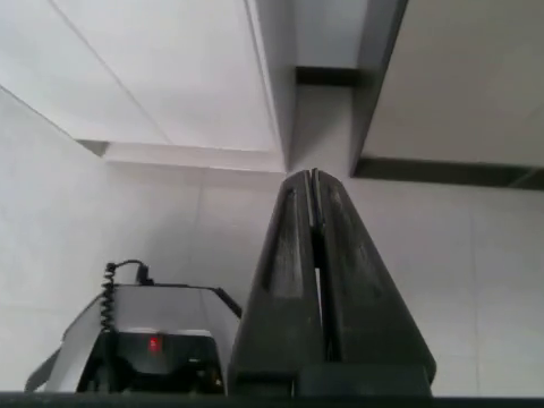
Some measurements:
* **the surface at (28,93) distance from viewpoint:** 34.6 in
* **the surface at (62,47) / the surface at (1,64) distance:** 7.0 in
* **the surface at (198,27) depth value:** 22.6 in
